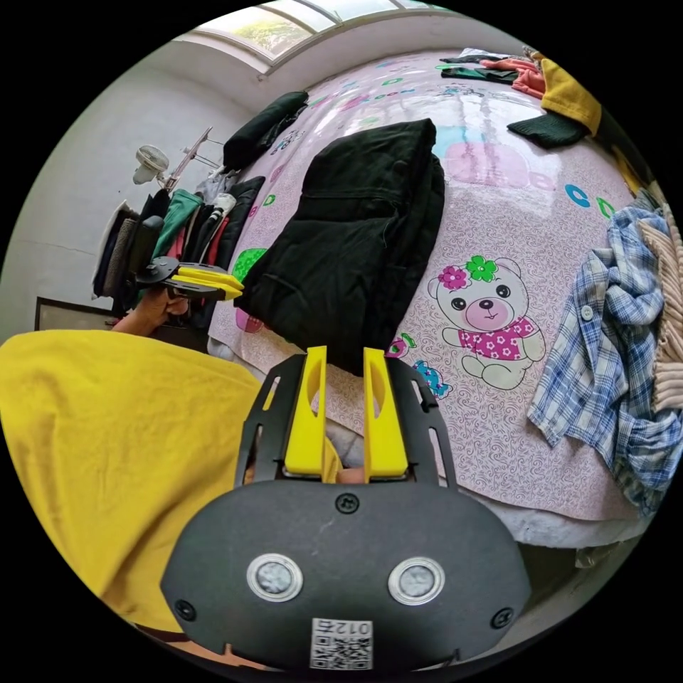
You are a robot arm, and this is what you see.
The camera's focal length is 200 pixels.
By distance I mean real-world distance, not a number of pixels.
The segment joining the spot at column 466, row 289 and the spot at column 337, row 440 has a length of 24.8 centimetres.
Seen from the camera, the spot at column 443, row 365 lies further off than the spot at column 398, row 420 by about 12.5 centimetres.
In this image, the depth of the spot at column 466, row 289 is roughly 19.4 centimetres.
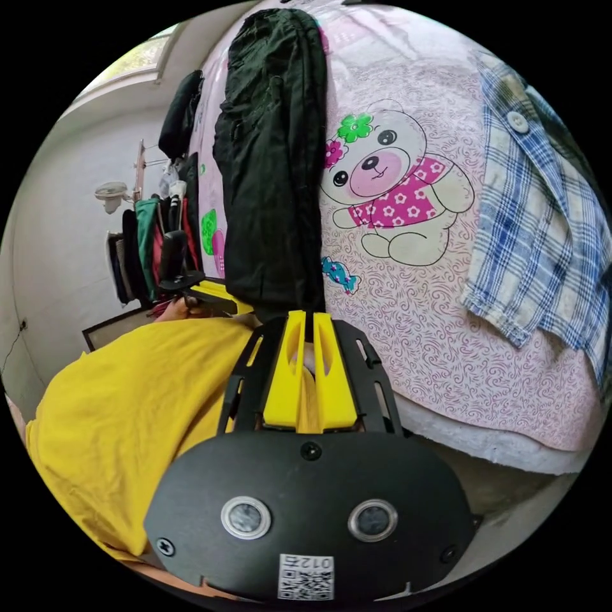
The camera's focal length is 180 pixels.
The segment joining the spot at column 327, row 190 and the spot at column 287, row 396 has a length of 17.2 centimetres.
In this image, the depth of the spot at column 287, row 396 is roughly 6.6 centimetres.
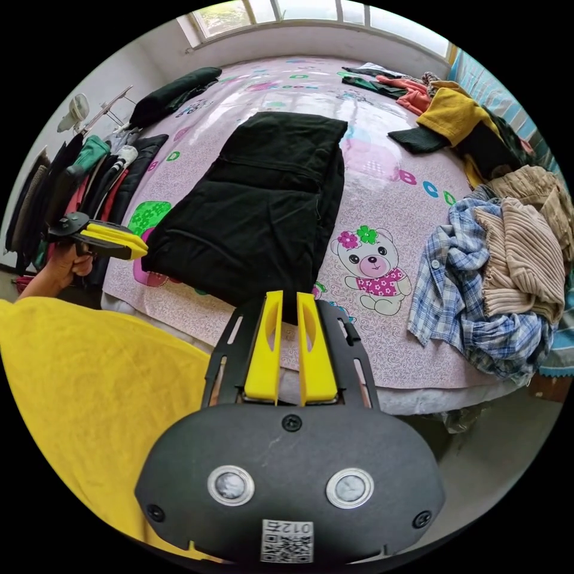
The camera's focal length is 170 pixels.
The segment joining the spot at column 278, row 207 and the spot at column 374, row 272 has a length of 17.7 centimetres.
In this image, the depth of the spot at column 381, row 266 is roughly 24.2 centimetres.
